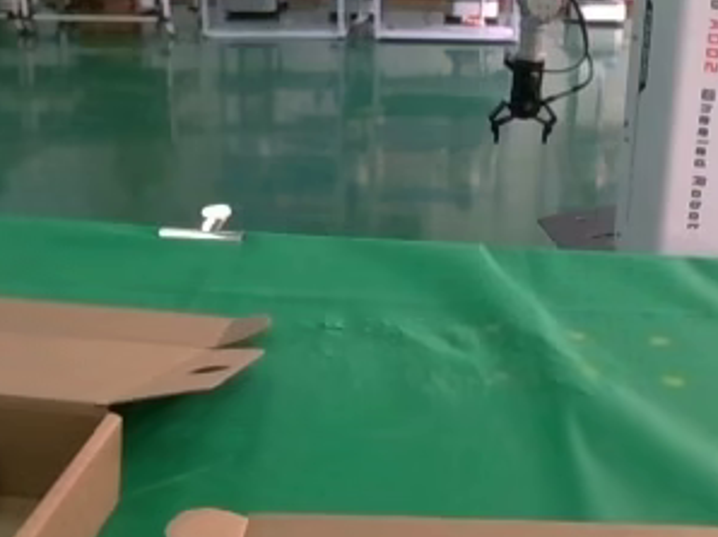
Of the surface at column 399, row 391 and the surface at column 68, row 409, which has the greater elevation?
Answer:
the surface at column 68, row 409
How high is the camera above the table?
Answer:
0.312 m
